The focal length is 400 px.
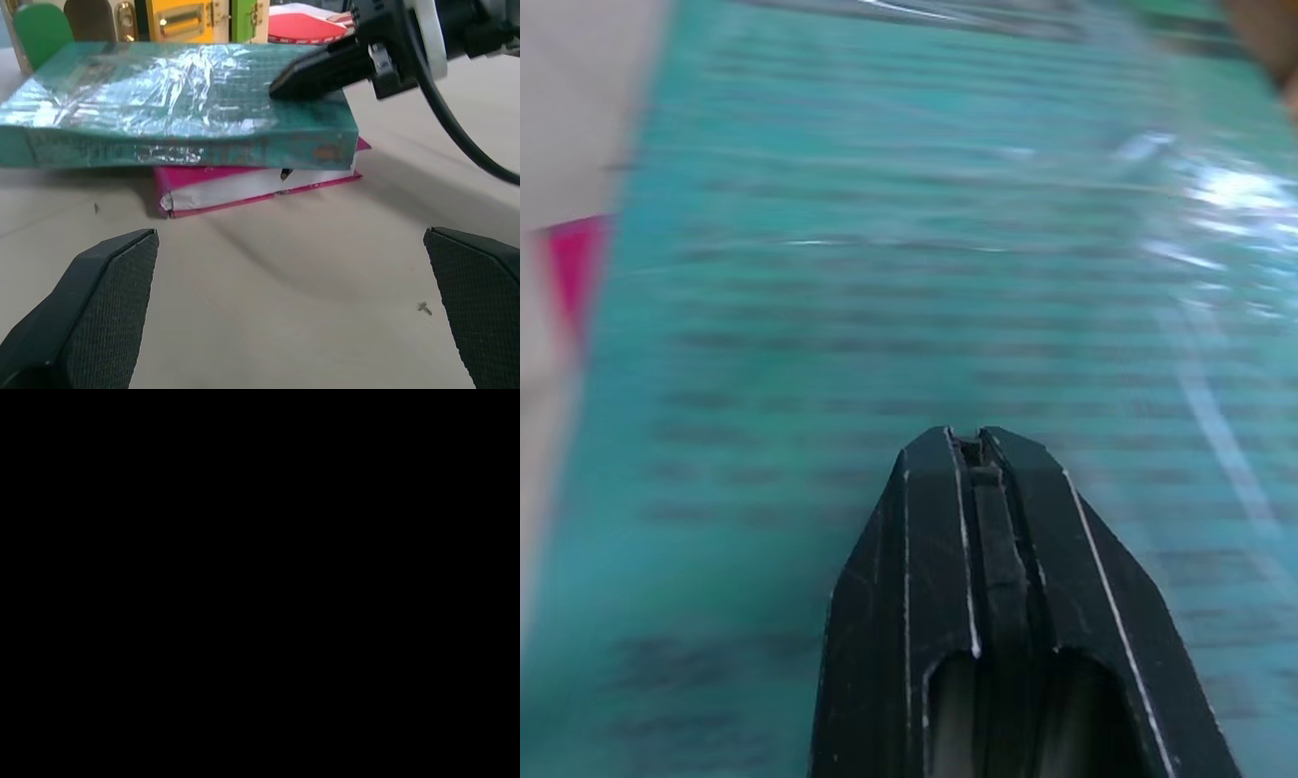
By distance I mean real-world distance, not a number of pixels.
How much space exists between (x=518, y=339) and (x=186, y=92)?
0.846 ft

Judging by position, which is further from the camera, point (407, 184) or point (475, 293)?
point (407, 184)

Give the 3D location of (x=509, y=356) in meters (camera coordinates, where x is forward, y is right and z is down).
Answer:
(0.068, 0.044, 0.029)

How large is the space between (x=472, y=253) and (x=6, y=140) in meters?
0.252

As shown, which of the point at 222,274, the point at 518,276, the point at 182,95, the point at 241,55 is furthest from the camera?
the point at 241,55

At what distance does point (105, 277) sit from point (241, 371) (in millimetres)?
114

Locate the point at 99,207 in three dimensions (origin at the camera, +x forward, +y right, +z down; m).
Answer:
(0.254, -0.104, 0.009)

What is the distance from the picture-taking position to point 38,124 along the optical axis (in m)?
0.234

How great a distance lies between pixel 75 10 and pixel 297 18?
414 mm

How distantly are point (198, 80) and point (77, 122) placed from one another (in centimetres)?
10.0

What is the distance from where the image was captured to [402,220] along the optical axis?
0.865 ft

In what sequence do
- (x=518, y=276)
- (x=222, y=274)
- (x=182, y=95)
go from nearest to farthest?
(x=518, y=276) < (x=222, y=274) < (x=182, y=95)

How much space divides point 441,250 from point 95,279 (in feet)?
0.256

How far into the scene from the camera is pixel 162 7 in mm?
394

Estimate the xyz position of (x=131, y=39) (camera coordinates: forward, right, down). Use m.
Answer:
(0.406, -0.131, -0.159)

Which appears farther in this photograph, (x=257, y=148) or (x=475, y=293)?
(x=257, y=148)

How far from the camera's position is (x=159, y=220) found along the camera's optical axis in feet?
0.815

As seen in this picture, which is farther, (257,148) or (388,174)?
(388,174)

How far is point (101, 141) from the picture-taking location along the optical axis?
236 mm

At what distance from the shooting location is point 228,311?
0.193 meters

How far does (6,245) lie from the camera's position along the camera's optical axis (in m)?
0.221

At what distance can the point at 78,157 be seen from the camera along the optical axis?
0.241m

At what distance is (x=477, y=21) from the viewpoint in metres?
0.230
